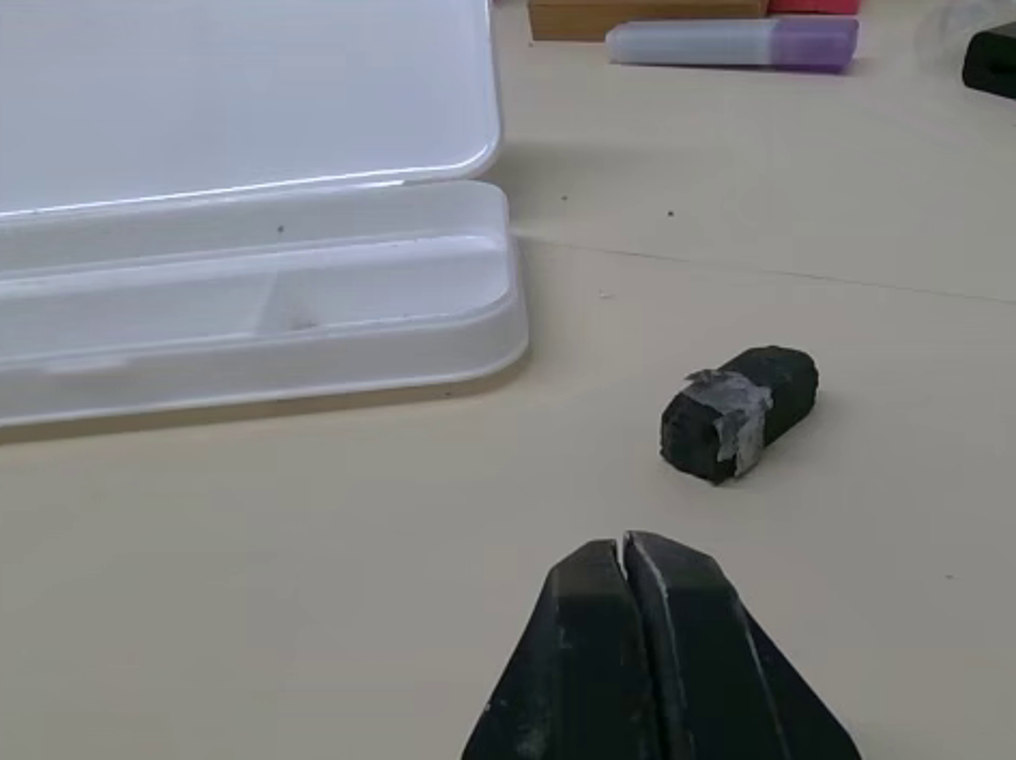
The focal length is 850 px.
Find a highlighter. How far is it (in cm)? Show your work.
Pixel: (797, 41)
Endpoints: (606, 36), (853, 45)
Size in the image = sqrt((853 - 606)**2 + (45 - 36)**2) = 247 px
Actual size ~ 11.5 cm
Depth = focal length * actual size / size in the image = 850 * 11.5 / 247 = 39.6 cm
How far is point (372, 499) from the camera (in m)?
0.18
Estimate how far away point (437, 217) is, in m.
0.27
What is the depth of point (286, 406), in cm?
20.4
